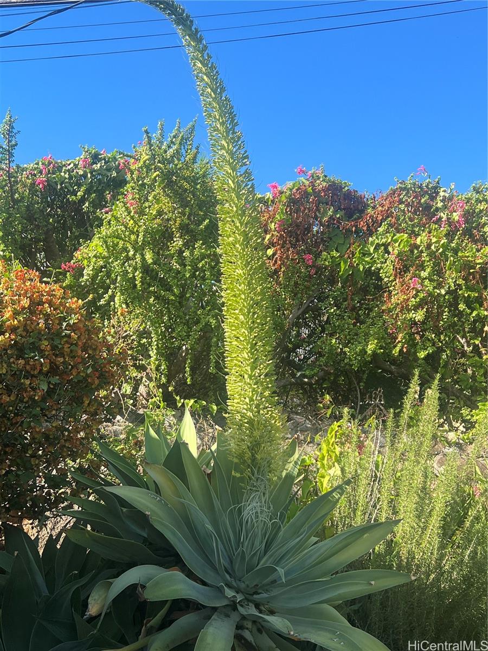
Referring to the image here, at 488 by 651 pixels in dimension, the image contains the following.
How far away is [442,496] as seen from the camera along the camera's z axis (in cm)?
261

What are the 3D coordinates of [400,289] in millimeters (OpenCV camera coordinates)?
(2119, -479, 6742)

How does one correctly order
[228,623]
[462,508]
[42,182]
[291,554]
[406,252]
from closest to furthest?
[228,623], [291,554], [462,508], [406,252], [42,182]

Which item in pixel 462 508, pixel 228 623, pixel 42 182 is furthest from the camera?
pixel 42 182

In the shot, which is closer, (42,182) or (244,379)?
(244,379)

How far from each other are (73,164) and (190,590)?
10.6 meters

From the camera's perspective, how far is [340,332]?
6977mm

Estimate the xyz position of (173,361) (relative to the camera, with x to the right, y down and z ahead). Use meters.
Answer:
(-1.00, 0.51, 7.05)

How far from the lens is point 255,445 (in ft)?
6.73

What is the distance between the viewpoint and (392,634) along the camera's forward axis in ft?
8.11

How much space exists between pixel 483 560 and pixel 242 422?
146 centimetres

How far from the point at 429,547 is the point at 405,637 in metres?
0.44

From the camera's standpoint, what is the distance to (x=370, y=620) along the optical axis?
2.47 metres

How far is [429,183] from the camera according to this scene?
8.59 metres

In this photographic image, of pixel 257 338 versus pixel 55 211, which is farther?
pixel 55 211

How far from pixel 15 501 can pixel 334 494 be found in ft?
7.38

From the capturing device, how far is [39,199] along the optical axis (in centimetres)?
1080

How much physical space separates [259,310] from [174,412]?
13.3 ft

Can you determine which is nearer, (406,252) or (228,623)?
(228,623)

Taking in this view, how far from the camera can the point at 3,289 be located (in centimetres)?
351

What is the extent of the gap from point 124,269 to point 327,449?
411 centimetres

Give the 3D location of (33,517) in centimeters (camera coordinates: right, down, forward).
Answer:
(-148, 135, 351)

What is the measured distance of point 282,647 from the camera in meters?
2.05
